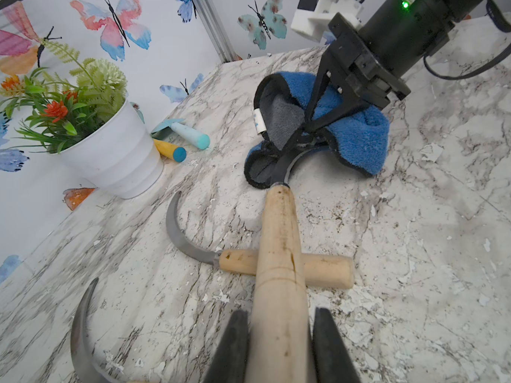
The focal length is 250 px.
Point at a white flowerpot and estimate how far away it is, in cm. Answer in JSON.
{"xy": [115, 157], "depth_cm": 35.3}
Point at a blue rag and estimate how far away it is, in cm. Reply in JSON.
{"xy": [355, 136], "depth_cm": 23.5}
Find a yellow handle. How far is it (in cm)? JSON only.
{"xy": [328, 271], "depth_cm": 19.9}
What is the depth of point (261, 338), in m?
0.078
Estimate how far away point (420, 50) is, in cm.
19.9
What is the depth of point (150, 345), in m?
0.235
